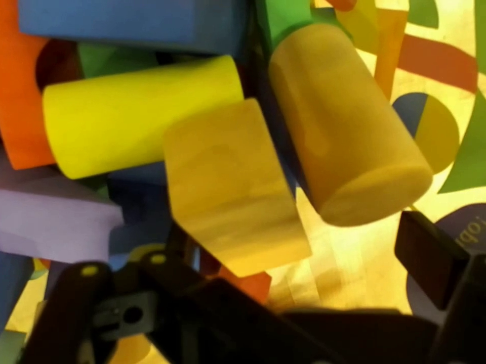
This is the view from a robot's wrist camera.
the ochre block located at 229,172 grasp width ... 4cm
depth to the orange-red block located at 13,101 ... 16cm
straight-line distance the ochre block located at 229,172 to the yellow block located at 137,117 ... 4cm
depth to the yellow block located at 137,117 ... 14cm
